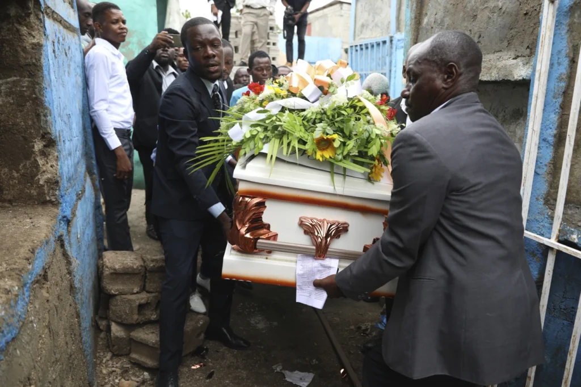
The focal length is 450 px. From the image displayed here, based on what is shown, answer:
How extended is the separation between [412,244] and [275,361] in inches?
78.4

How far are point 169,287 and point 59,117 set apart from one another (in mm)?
1189

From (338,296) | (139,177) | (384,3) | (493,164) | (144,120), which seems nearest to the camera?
(493,164)

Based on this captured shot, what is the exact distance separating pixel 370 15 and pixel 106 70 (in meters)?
6.86

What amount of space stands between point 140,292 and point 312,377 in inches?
51.7

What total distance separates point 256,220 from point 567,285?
60.5 inches

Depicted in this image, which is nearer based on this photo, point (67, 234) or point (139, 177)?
point (67, 234)

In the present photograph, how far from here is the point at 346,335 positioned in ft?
11.8

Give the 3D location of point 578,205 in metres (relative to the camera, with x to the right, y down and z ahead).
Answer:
(1.33, 0.05, 2.05)

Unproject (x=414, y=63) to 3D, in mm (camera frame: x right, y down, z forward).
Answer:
(472, -496, 1695)

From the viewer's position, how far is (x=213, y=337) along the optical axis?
11.0ft

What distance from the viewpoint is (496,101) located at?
9.05ft

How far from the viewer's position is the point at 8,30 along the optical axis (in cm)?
192

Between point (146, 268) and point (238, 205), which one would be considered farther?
point (146, 268)

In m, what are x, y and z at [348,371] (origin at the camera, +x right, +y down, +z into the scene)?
(0.38, 1.18, 2.93)

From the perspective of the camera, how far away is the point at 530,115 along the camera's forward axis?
221cm

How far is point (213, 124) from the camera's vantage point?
2850mm

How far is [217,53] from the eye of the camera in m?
2.77

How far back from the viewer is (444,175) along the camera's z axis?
1.50 m

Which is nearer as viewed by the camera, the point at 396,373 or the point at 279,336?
the point at 396,373

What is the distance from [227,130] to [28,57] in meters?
0.93

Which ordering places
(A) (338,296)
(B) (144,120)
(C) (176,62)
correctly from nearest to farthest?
(A) (338,296) < (B) (144,120) < (C) (176,62)

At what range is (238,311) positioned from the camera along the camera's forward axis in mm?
3867
